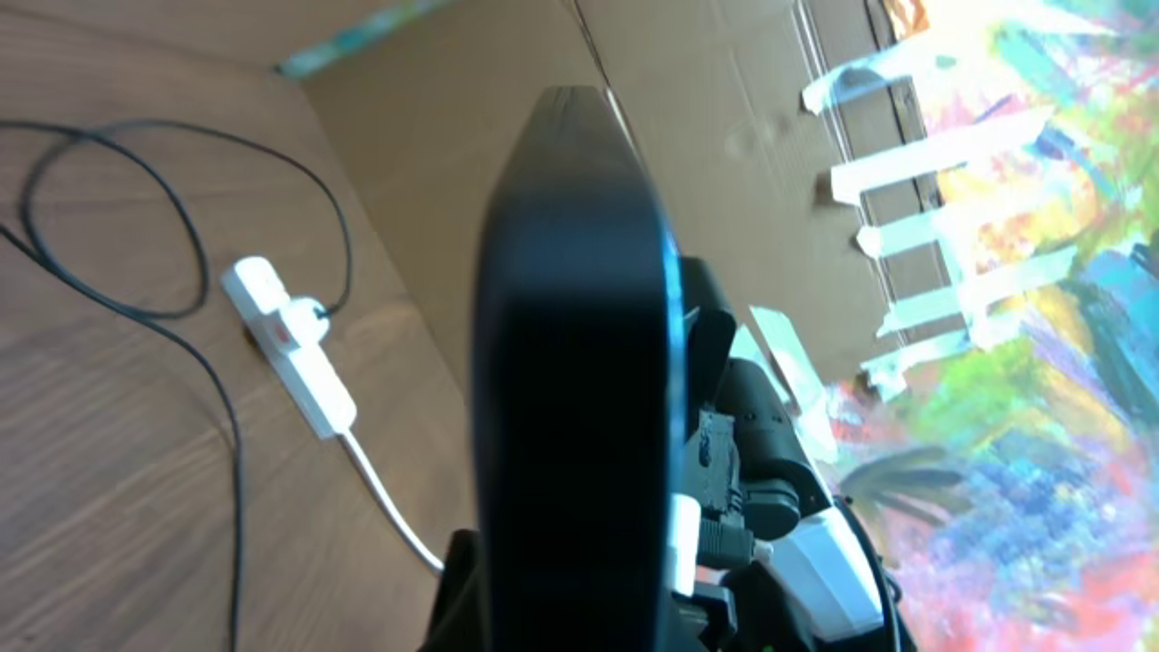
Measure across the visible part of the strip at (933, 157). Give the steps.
Physical size ≈ 32.3 cm
Edge pixels: (831, 189), (1045, 123)
Size in pixels = √((1045 − 831)² + (189 − 123)²) = 224 px
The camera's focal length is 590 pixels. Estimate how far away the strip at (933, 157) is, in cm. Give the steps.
Distance from the camera = focal length × physical size ÷ size in pixels = 590 × 32.3 ÷ 224 = 85.1 cm
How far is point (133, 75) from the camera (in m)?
0.59
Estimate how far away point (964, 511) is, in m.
1.09
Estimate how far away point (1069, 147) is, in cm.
88.3
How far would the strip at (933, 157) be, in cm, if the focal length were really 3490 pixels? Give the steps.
Distance from the camera = focal length × physical size ÷ size in pixels = 3490 × 32.3 ÷ 224 = 503.2 cm
